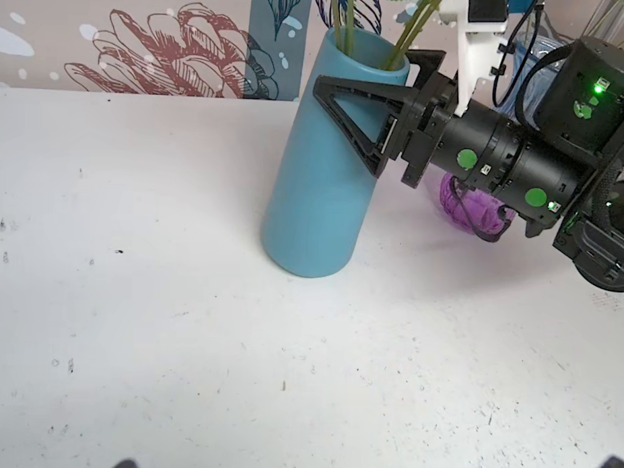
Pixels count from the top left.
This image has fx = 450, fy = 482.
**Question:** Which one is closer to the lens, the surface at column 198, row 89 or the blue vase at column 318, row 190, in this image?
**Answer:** blue vase at column 318, row 190

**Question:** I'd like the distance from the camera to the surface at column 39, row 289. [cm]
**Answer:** 40.1

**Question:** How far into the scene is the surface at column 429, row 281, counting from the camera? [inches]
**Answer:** 19.8

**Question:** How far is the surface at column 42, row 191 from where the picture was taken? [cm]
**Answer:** 47.3

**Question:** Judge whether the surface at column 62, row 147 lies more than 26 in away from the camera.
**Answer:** No.

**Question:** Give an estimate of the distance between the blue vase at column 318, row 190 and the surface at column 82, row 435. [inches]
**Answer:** 9.4

